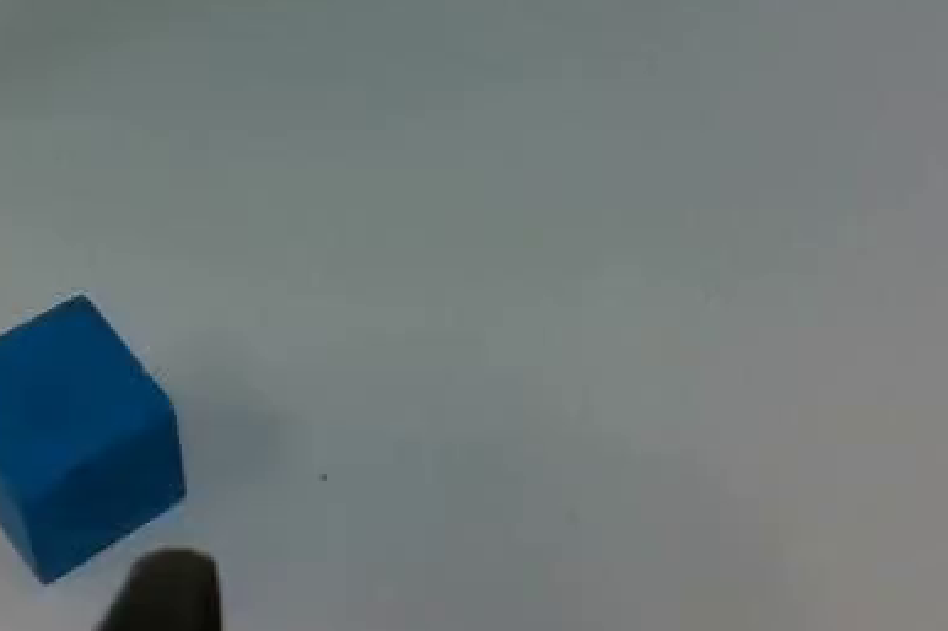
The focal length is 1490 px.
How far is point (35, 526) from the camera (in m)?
0.396
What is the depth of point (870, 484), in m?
0.440
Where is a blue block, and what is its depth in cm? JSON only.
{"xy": [60, 423], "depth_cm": 39.8}
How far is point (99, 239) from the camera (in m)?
0.503
